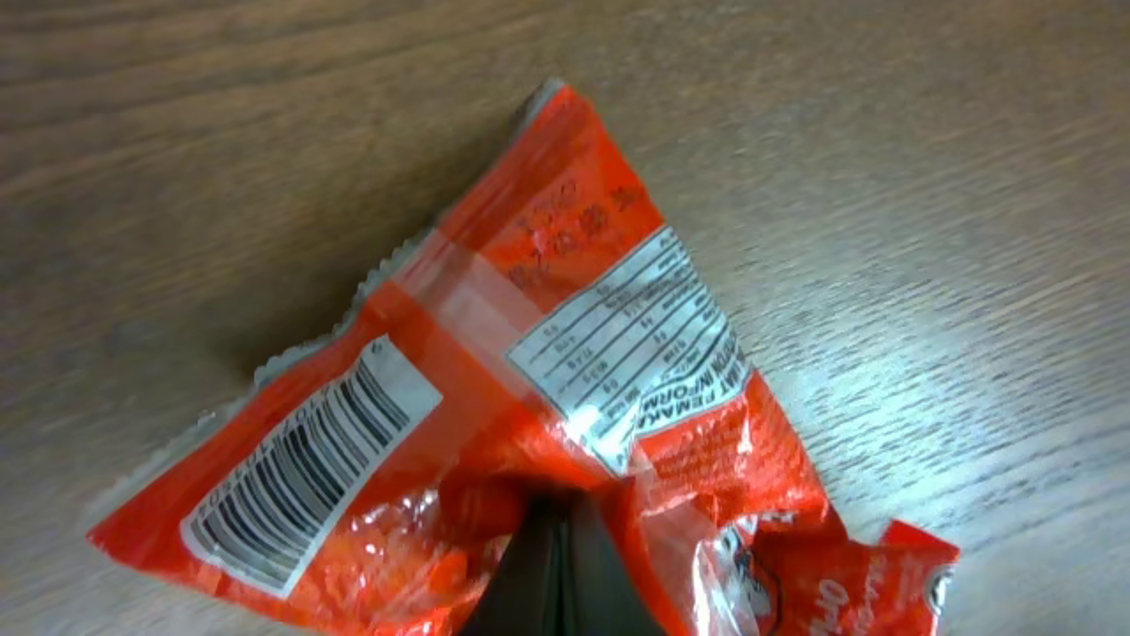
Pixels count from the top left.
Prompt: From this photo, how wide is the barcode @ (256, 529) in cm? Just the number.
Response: 1.7

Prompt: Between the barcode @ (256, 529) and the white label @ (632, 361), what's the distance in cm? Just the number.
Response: 6.6

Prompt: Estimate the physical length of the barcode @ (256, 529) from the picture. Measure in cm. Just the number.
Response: 4.3

